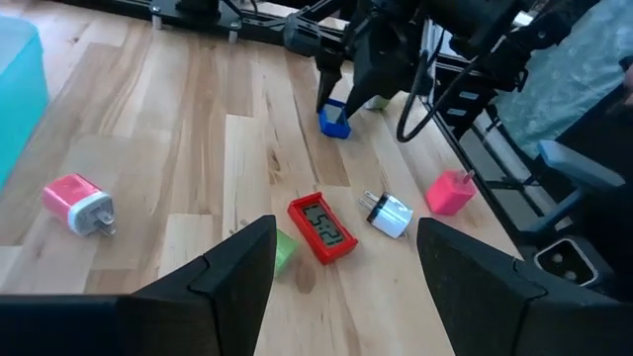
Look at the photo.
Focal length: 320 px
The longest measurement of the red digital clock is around 65 mm.
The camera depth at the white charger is 302 mm.
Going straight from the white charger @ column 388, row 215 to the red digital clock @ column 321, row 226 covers 65 mm.
